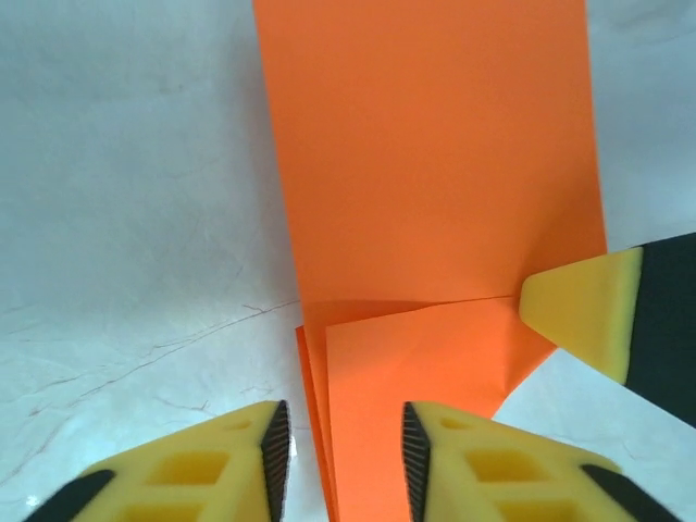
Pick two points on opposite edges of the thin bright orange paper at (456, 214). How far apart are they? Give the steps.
Actual span ≈ 10.9 cm
Opposite edges: (291, 238), (598, 195)
Span in the image = √((598 − 291)² + (238 − 195)²) = 310 px
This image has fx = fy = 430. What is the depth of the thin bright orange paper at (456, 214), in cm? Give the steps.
Depth = focal length × actual span ÷ span in the image = 430 × 10.9 ÷ 310 = 15.1 cm
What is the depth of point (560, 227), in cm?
15.0
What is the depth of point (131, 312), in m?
0.139
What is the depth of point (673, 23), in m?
0.211
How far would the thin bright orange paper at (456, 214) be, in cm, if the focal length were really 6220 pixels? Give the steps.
Depth = focal length × actual span ÷ span in the image = 6220 × 10.9 ÷ 310 = 218.7 cm
